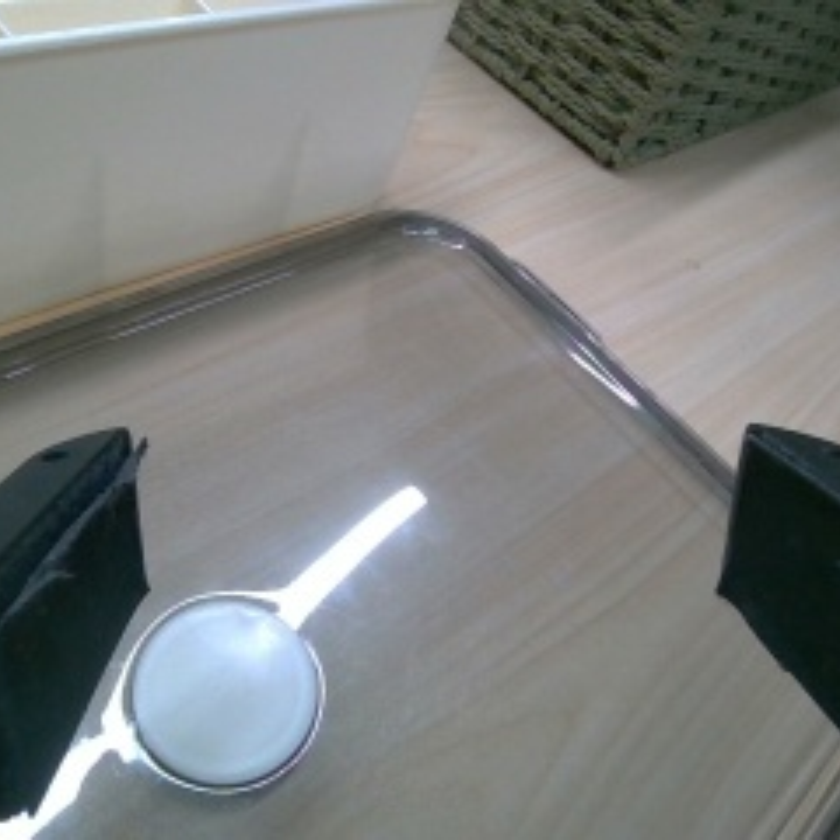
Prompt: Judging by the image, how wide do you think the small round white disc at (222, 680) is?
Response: About 36mm

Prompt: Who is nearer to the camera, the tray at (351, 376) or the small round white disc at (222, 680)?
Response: The small round white disc

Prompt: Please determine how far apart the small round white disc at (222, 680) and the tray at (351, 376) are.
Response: About 92mm

